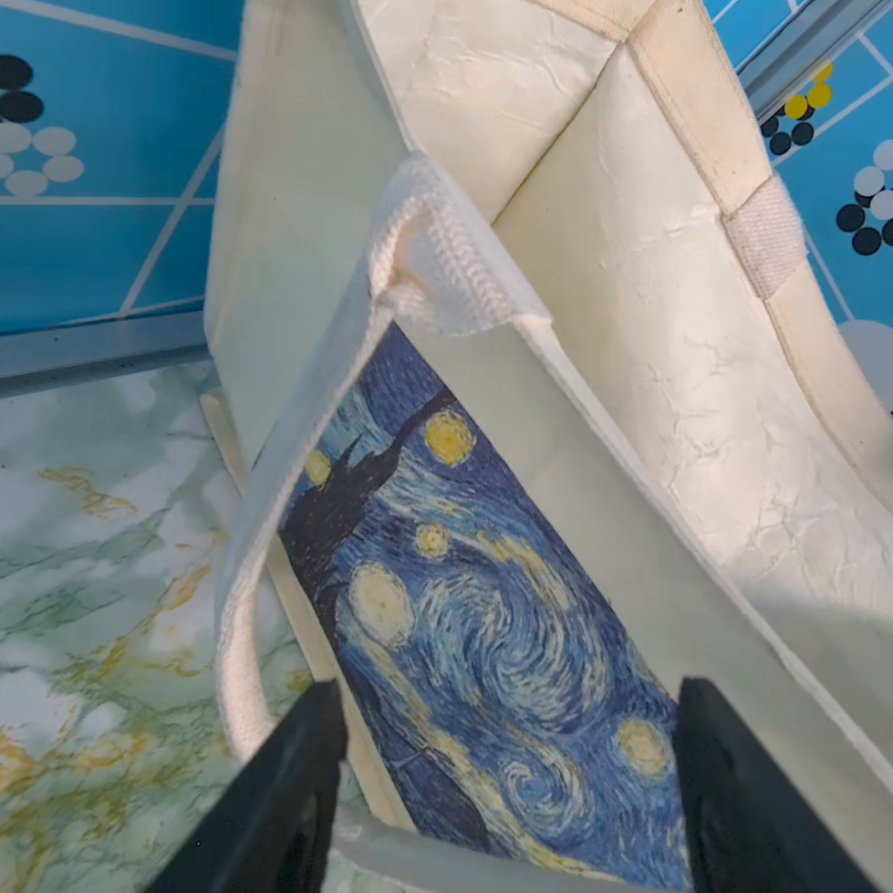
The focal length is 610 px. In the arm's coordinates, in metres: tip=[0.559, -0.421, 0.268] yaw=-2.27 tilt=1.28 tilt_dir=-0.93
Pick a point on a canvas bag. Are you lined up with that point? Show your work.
Canvas bag: pixel (461, 27)
Going straight down, the gripper lands at: (123, 858)
Gap right in the image ≈ -0.025 m (as if seen from straight overhead; perspective puts the point's pixel right of the landing spot)
Gap up in the image ≈ 0.182 m
Image right, in the arm's axes = (cos(yaw), sin(yaw)) = (cos(-2.27), sin(-2.27)) = (-0.644, -0.765)
Image up, in the arm's axes = (-sin(yaw), cos(yaw)) = (0.765, -0.644)
Move = gap right × image right + gap up × image up = -0.025 × (-0.644, -0.765) + 0.182 × (0.765, -0.644) = (0.155, -0.098) m
Goal = tip + move = (0.559, -0.421) + (0.155, -0.098) = (0.714, -0.519) m
Distance to move = √(0.155² + (-0.098)²) = 0.183 m
Lined up (within 0.02 m)? 0.183 ≥ 0.02, so no
